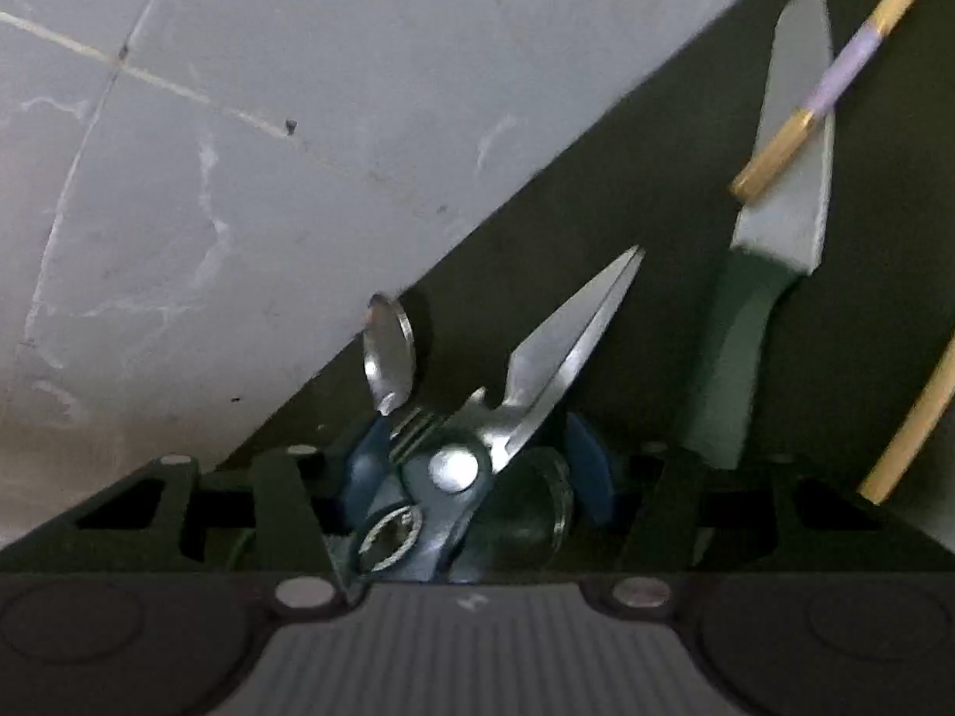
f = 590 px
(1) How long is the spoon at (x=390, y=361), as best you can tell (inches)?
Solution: 1.7
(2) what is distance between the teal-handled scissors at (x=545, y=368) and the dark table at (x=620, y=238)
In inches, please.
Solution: 1.6
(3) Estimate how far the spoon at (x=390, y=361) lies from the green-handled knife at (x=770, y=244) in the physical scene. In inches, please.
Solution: 5.4
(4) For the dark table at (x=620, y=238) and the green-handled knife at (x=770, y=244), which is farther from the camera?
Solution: dark table
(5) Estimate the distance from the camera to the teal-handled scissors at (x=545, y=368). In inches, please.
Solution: 6.1
